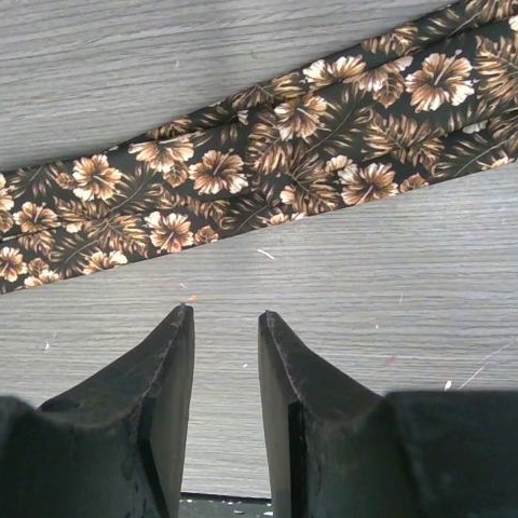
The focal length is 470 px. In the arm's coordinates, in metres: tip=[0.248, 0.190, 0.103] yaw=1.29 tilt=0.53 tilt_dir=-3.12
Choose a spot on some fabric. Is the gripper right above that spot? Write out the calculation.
Fabric: at (504, 81)
Spot straight below the gripper: (259, 234)
Error right in the picture ≈ 0.098 m
Error up in the picture ≈ 0.072 m
Picture right, in the arm's axes = (cos(yaw), sin(yaw)) = (cos(1.29), sin(1.29)) = (0.277, 0.961)
Picture up, in the arm's axes = (-sin(yaw), cos(yaw)) = (-0.961, 0.277)
Move = error right · picture right + error up · picture up = 0.098 · (0.277, 0.961) + 0.072 · (-0.961, 0.277) = (-0.042, 0.114) m
Target = tip + move = (0.248, 0.190) + (-0.042, 0.114) = (0.206, 0.304) m
Length of the move = √((-0.042)² + 0.114²) = 0.121 m
Lined up (within 0.02 m)? 0.121 ≥ 0.02, so no
